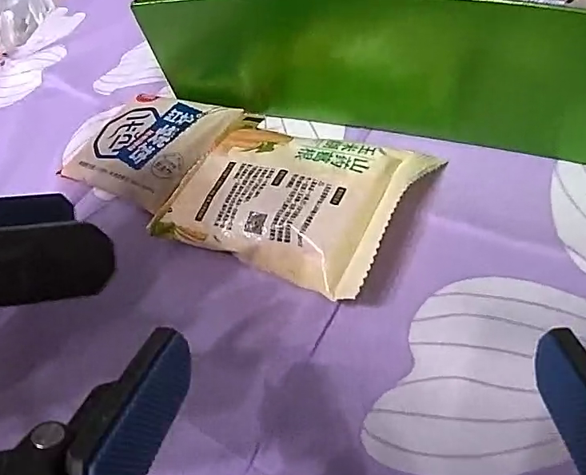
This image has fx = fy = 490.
### Along the viewing direction, how far away is the point at [462, 221]?
(1) 66.5 cm (2) 129.7 cm (3) 34.1 cm (4) 17.4 cm
4

### Say how far the point at [119, 362] is from the point at [194, 421].
(1) 4.1 cm (2) 1.2 cm (3) 2.2 cm
1

### the point at [224, 153] further from lens than the point at [119, 362]
(1) Yes (2) No
1

